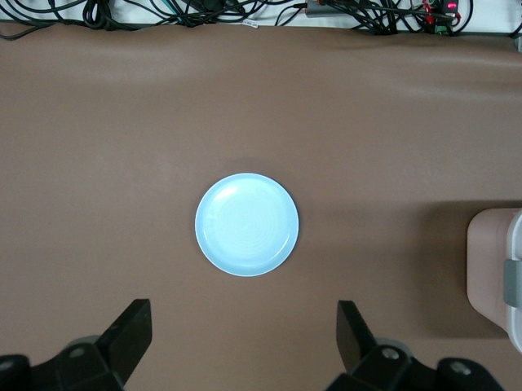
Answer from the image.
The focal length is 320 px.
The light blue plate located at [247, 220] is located 0.415 metres from the end effector's fingertips.
